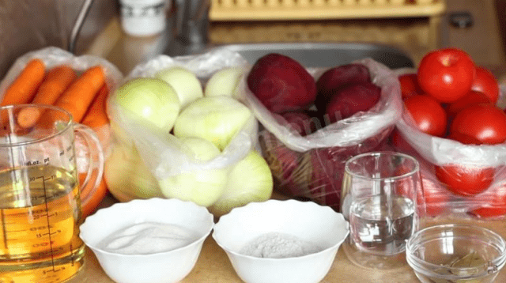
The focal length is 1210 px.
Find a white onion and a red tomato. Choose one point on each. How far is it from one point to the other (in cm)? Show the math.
White onion: at (213, 119), depth ≈ 145.3 cm
Red tomato: at (447, 73), depth ≈ 147.6 cm
Offset in the image plane ≈ 29.0 cm
Depth offset = 147.6 − 145.3 = 2.3 cm
Straight-line distance = √(offset in the image plane² + depth offset²) = √(29.0² + 2.3²) = 29.1 cm
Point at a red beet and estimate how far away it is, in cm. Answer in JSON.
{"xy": [281, 84], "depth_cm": 150.1}
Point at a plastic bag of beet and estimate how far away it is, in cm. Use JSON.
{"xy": [324, 137], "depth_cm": 144.7}
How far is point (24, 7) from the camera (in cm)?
175.7
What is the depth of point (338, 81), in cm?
153.7
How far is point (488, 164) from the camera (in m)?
1.413
